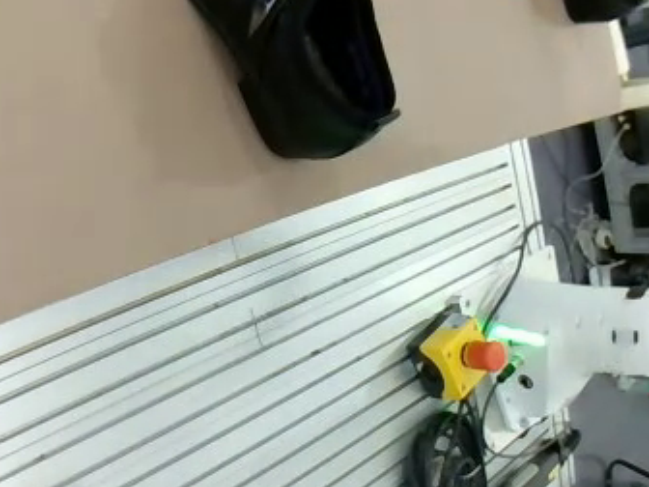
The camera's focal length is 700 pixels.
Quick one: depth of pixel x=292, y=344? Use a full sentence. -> From the viewpoint of this photo, pixel x=292, y=344 is 0.722 m away.
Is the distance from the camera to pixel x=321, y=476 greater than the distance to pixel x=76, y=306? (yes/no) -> yes
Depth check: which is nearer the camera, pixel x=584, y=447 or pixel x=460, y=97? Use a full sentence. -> Of pixel x=460, y=97 and pixel x=584, y=447, the one nearer the lens is pixel x=460, y=97.
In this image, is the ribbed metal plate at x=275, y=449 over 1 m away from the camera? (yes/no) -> no
